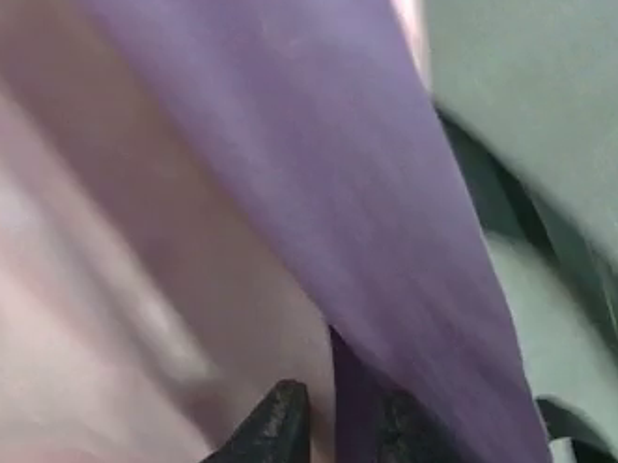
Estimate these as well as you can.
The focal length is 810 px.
* **depth of point <286, 434> (millimetres):** 114
* **3D dist point <286, 434> to point <344, 120> (millimetres):** 58
* **point <598, 266> → point <435, 363> length (millimetres):** 55
* **Euclidean point <381, 282>–point <310, 182> (millimetres):** 23
* **depth to point <381, 282> (millimetres):** 149
* **which farther point <598, 266> vs point <344, 120>:** point <598, 266>
* **point <310, 182> observed depth (millimetres):** 145
